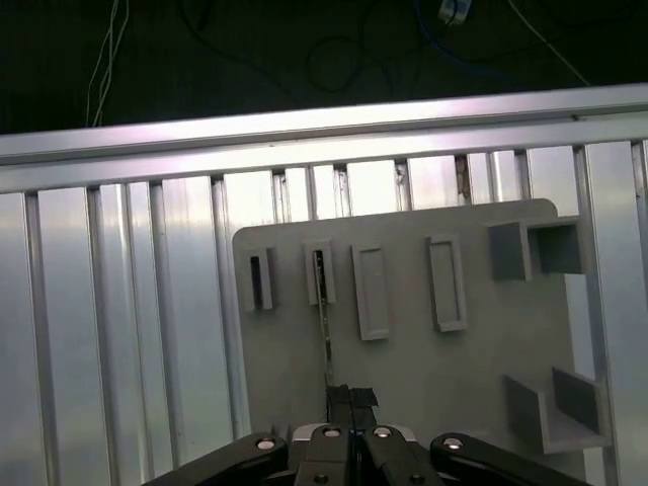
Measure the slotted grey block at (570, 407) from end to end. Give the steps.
Actual size ≈ 5.3 cm
Endpoints: (508, 417), (604, 403)
Apparent size = √((604 − 508)² + (417 − 403)²) = 97 px
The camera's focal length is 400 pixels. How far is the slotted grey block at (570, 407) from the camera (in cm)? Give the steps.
Depth = focal length × actual size ÷ apparent size = 400 × 5.3 ÷ 97 = 21.9 cm
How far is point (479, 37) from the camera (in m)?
1.111
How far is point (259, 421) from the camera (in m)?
0.248
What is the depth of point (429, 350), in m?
0.250
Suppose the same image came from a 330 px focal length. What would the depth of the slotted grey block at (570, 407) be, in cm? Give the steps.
Depth = focal length × actual size ÷ apparent size = 330 × 5.3 ÷ 97 = 18.0 cm
